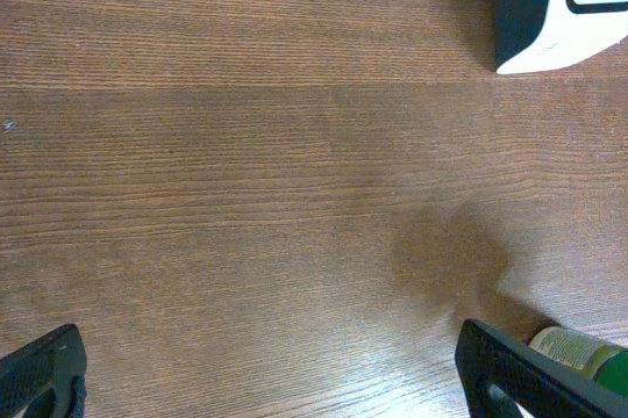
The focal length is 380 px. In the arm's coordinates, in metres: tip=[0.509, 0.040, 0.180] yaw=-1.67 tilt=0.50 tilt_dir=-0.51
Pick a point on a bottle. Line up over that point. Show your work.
Bottle: at (612, 365)
Spot straight below the gripper: (216, 255)
Offset right in the image ≈ 0.286 m
Offset up in the image ≈ -0.077 m
Image right, in the arm's axes = (cos(yaw), sin(yaw)) = (cos(-1.67), sin(-1.67)) = (-0.099, -0.995)
Image up, in the arm's axes = (-sin(yaw), cos(yaw)) = (0.995, -0.099)
Move = offset right × image right + offset up × image up = 0.286 × (-0.099, -0.995) + (-0.077) × (0.995, -0.099) = (-0.105, -0.277) m
New position = tip + move = (0.509, 0.040) + (-0.105, -0.277) = (0.404, -0.237) m
Distance to move = √((-0.105)² + (-0.277)²) = 0.296 m
Already lined up (within 0.02 m)? 0.296 ≥ 0.02, so no
